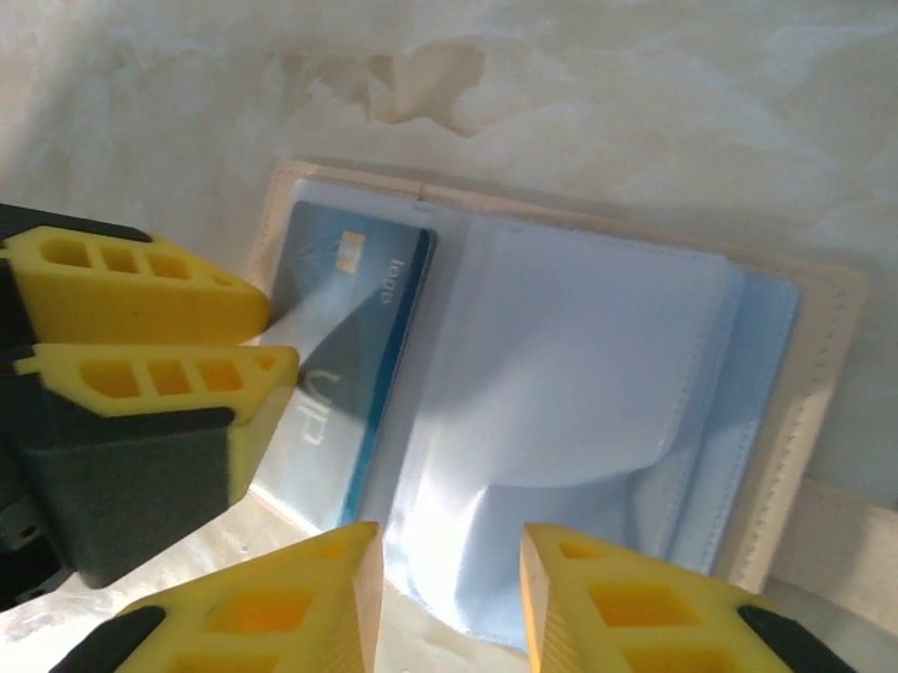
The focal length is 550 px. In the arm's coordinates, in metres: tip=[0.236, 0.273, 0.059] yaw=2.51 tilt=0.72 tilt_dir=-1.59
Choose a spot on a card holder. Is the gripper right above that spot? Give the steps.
Card holder: at (829, 352)
Spot straight below the gripper: (514, 518)
Gap right in the picture: about 0.063 m
Gap up in the picture: about 0.035 m
Picture right, in the arm's axes = (cos(yaw), sin(yaw)) = (cos(2.51), sin(2.51)) = (-0.807, 0.590)
Picture up, in the arm's axes = (-sin(yaw), cos(yaw)) = (-0.590, -0.807)
Move = gap right * picture right + gap up * picture up = 0.063 * (-0.807, 0.590) + 0.035 * (-0.590, -0.807) = (-0.071, 0.009) m
Goal = tip + move = (0.236, 0.273) + (-0.071, 0.009) = (0.165, 0.282) m
Distance to move = sqrt((-0.071)^2 + 0.009^2) = 0.072 m
Lined up (within 0.02 m)? 0.072 >= 0.02, so no
